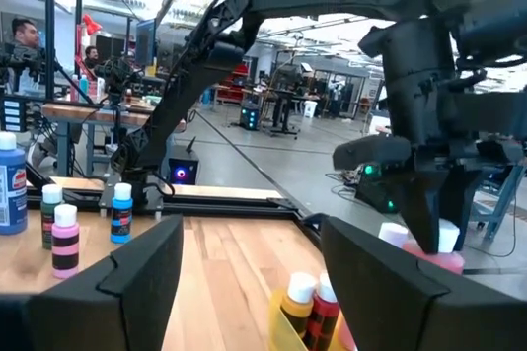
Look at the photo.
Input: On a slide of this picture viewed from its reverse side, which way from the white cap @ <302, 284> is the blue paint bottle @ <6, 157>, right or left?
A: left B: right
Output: B
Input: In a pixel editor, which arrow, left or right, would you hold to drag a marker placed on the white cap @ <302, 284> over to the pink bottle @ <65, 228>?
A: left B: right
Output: A
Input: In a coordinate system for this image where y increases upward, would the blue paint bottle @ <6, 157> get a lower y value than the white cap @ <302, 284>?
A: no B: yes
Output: A
